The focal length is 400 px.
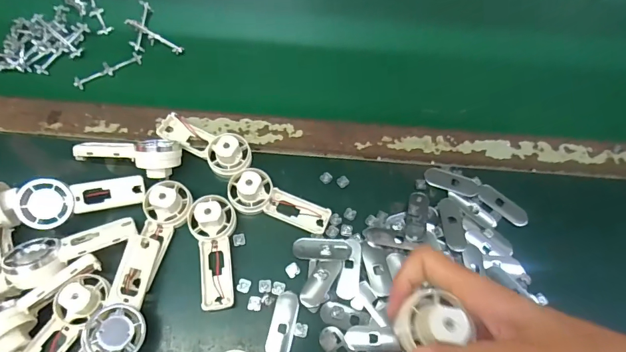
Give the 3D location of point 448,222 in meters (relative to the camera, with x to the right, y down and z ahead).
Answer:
(0.122, 0.041, 0.355)

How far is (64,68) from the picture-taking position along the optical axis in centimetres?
42.3

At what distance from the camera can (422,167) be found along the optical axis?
1.262ft

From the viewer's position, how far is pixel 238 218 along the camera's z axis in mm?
352

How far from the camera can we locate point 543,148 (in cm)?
40.1

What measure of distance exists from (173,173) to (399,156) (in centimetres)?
21.6

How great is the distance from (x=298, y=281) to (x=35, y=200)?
0.221 metres

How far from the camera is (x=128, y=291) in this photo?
299 mm

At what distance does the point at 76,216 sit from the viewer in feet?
1.092

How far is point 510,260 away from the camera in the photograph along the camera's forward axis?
0.345 metres

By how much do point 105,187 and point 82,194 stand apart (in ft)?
0.059

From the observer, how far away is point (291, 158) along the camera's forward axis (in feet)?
1.263

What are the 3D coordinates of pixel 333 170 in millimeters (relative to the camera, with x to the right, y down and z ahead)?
(20, -5, 380)

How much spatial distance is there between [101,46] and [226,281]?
12.07 inches

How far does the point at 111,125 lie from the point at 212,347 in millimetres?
232

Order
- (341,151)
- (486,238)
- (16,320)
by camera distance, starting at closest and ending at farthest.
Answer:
(16,320)
(486,238)
(341,151)

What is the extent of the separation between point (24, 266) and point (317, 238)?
22.4cm

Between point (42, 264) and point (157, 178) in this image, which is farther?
point (157, 178)

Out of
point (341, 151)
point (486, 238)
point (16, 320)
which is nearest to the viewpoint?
point (16, 320)

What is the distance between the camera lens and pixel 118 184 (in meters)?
0.341

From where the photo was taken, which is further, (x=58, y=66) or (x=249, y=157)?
(x=58, y=66)

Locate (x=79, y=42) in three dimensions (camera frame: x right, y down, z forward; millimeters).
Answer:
(-256, -146, 434)
